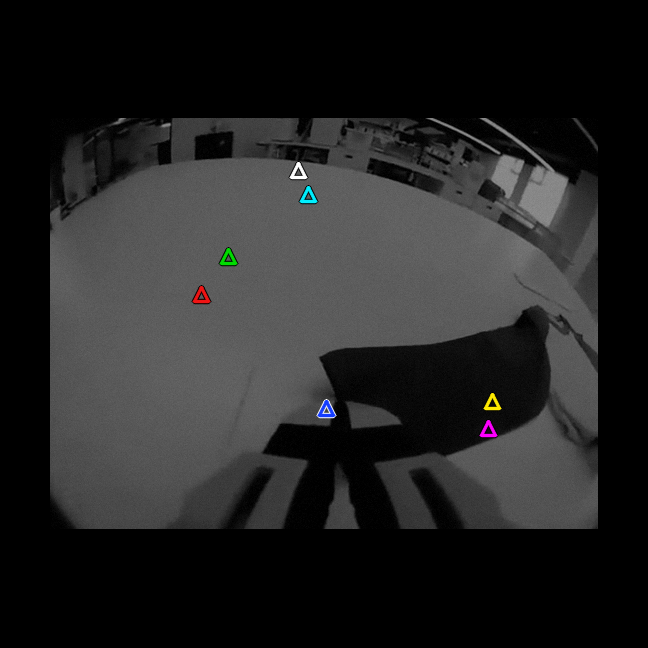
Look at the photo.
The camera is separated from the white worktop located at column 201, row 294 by 8 in.
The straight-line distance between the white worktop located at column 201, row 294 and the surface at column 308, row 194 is 14 in.
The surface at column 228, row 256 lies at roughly 10 in from the camera.
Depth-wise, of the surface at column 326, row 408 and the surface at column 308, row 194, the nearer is the surface at column 326, row 408.
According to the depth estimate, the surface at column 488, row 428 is 5 in from the camera.
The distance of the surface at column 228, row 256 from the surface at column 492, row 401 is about 12 in.
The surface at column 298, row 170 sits 25 in from the camera.
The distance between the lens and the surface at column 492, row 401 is 5 in.
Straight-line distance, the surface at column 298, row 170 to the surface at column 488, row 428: 33 in.
